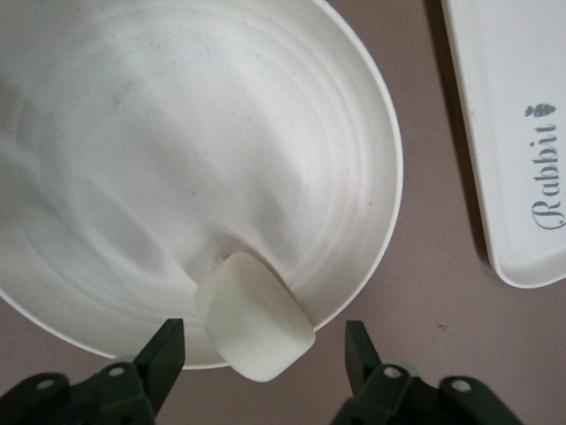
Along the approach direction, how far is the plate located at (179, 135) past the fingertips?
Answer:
0.7 cm
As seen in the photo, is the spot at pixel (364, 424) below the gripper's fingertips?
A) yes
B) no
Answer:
A
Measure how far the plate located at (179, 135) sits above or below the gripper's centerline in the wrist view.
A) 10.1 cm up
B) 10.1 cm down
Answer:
A
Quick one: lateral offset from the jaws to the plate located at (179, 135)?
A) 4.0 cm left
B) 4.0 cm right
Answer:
A
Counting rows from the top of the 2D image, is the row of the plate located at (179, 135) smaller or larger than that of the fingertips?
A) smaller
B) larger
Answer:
A
